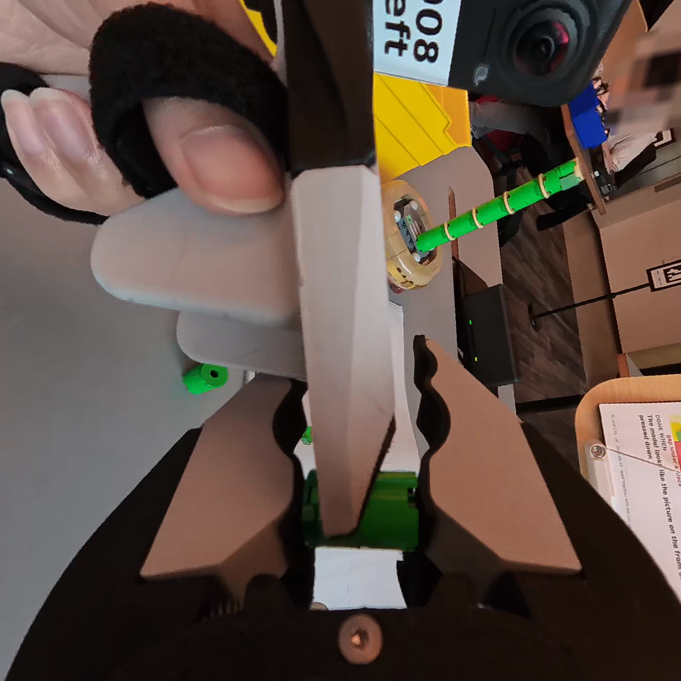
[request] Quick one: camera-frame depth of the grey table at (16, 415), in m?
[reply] Approximately 0.170 m.
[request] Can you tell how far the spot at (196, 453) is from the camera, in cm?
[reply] Approximately 8.5 cm.
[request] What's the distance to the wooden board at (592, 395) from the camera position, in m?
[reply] Approximately 0.362 m.
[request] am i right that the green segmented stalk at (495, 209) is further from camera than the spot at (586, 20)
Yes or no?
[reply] Yes.
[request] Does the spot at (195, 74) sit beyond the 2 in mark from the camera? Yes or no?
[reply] Yes.
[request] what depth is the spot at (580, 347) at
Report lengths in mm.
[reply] Approximately 4237 mm.
